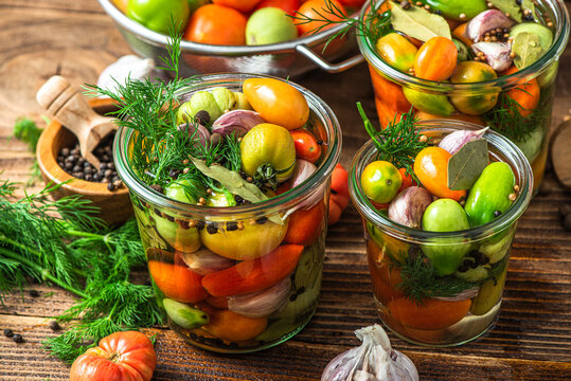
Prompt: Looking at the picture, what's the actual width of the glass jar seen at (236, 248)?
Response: 90 millimetres

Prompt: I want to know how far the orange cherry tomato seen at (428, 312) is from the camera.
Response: 500 millimetres

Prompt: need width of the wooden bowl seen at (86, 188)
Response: 67 millimetres

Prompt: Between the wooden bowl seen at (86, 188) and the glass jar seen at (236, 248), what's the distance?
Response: 131 millimetres

